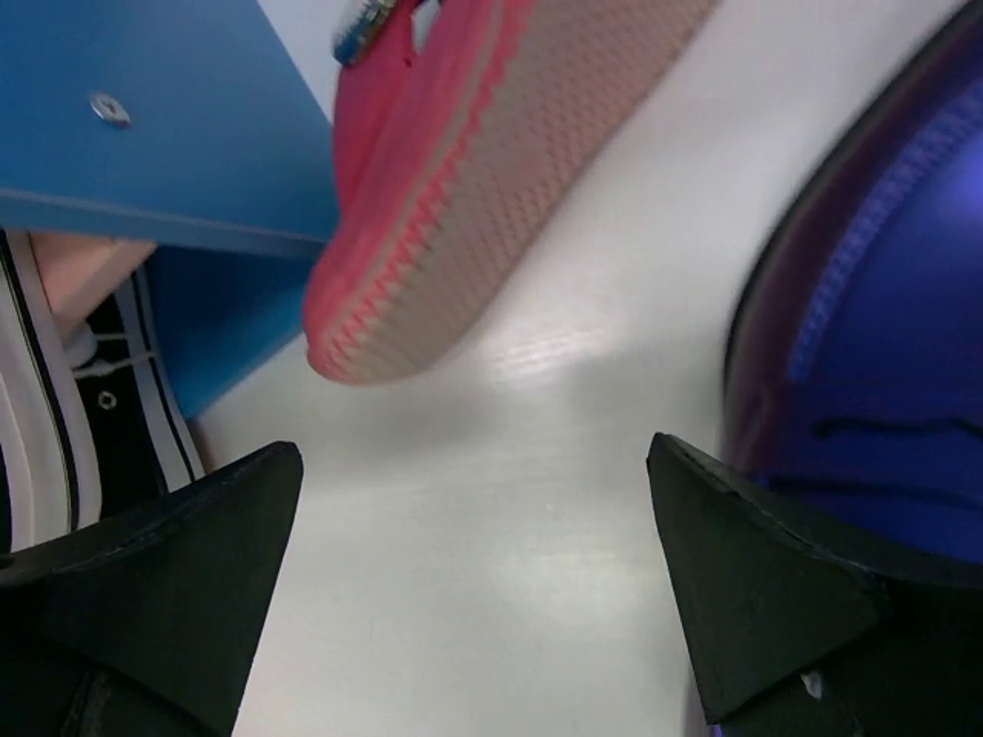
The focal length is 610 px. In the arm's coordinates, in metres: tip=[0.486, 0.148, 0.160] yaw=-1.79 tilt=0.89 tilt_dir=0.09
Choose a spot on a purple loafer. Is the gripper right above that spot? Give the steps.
Purple loafer: pixel (876, 307)
Going straight down, the gripper lands at: (587, 404)
Error right in the picture ≈ 0.100 m
Error up in the picture ≈ 0.036 m
Picture right, in the arm's axes = (cos(yaw), sin(yaw)) = (cos(-1.79), sin(-1.79)) = (-0.217, -0.976)
Picture up, in the arm's axes = (-sin(yaw), cos(yaw)) = (0.976, -0.217)
Move = error right * picture right + error up * picture up = 0.100 * (-0.217, -0.976) + 0.036 * (0.976, -0.217) = (0.013, -0.105) m
New position = tip + move = (0.486, 0.148) + (0.013, -0.105) = (0.499, 0.043) m
Distance to move = sqrt(0.013^2 + (-0.105)^2) = 0.106 m
Lined up (within 0.02 m)? 0.106 >= 0.02, so no
